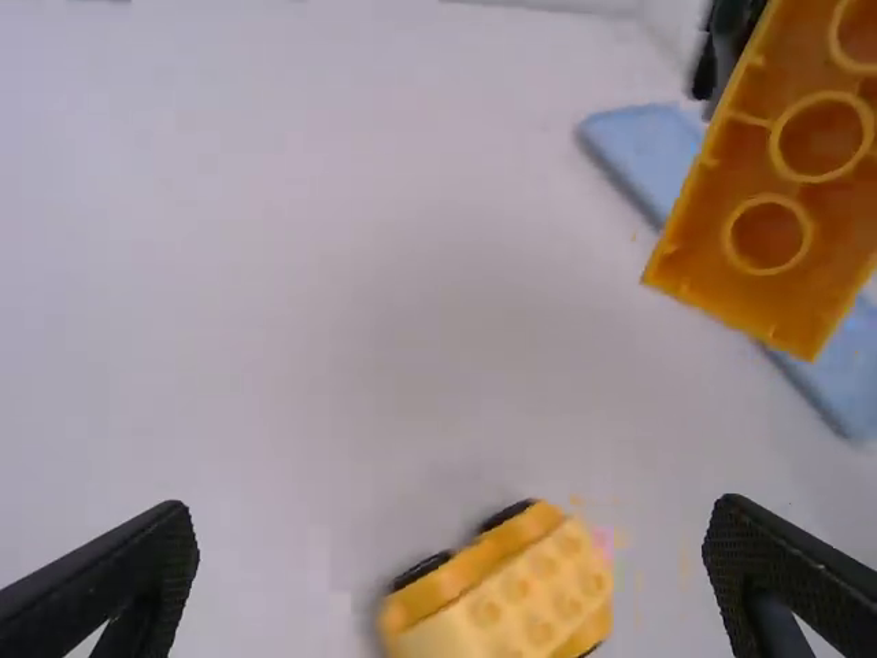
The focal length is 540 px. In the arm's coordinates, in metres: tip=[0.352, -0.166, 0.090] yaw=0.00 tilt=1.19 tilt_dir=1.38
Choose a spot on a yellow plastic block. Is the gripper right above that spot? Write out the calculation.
Yellow plastic block: pixel (784, 115)
Where the gripper would land: (290, 645)
Error right in the image ≈ 0.050 m
Error up in the image ≈ 0.079 m
Image right, in the arm's axes = (cos(yaw), sin(yaw)) = (cos(0.00), sin(0.00)) = (1.000, 0.000)
Image up, in the arm's axes = (-sin(yaw), cos(yaw)) = (0.000, 1.000)
Move = error right × image right + error up × image up = 0.050 × (1.000, 0.000) + 0.079 × (0.000, 1.000) = (0.050, 0.079) m
Target = tip + move = (0.352, -0.166) + (0.050, 0.079) = (0.402, -0.087) m
Length of the move = √(0.050² + 0.079²) = 0.093 m
Lined up (within 0.02 m)? 0.093 ≥ 0.02, so no
